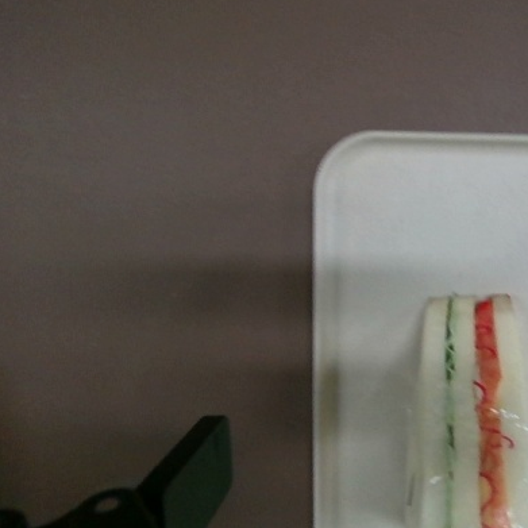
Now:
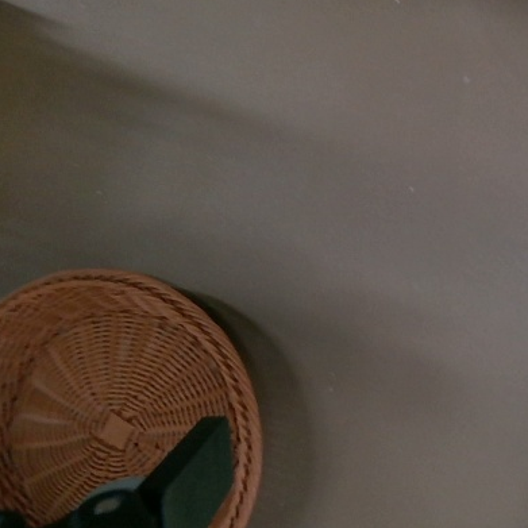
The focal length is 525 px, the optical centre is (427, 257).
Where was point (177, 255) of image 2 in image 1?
out of view
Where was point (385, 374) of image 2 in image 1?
[28, 240]
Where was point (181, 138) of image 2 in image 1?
out of view
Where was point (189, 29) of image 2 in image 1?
out of view
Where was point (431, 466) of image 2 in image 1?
[143, 349]
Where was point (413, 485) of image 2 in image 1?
[129, 383]
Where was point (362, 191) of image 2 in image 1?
out of view
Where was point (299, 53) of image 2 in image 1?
out of view
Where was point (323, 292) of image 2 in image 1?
out of view
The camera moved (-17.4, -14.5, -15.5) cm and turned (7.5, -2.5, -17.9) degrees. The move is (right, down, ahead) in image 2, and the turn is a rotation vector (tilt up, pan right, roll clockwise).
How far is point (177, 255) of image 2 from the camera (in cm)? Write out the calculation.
Same point in image 1: out of view, so can't triangulate
Estimated depth ≈ 49.0 cm
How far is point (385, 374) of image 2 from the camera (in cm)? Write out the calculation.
Same point in image 1: (28, 240)
Lens distortion: small
With the camera's turn undone = (28, 240) rotated by (-7.5, 2.5, 17.9) degrees = (79, 193)
Disparity in x = 79 - 385 = -306 px
Pixels from centre = 79 - 427 = -348 px
Depth = (focal length × move right - pixels from centre × move ahead) / disparity = (525 × (-17.4) - (-348) × (-15.5)) / (-306) = (-9135 - 5394) / (-306) = -14529 / (-306) = 47.5 cm
